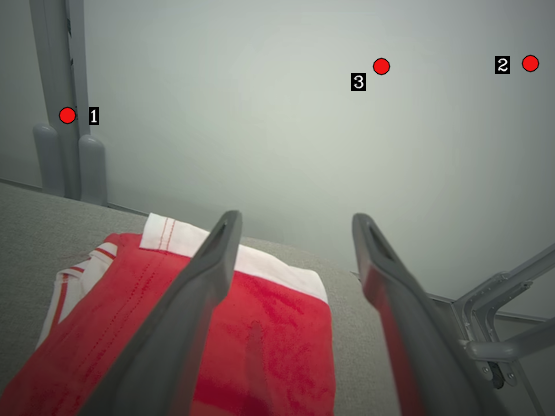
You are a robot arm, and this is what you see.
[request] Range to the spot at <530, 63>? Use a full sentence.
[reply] The distance between the lens and the spot at <530, 63> is 39.8 cm.
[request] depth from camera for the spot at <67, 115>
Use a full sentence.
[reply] From the viewpoint of this photo, the spot at <67, 115> is 47.2 cm away.
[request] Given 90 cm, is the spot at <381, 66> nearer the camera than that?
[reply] yes
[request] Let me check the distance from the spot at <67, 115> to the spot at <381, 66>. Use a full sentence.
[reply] A straight line from the spot at <67, 115> to the spot at <381, 66> would be 50.4 cm long.
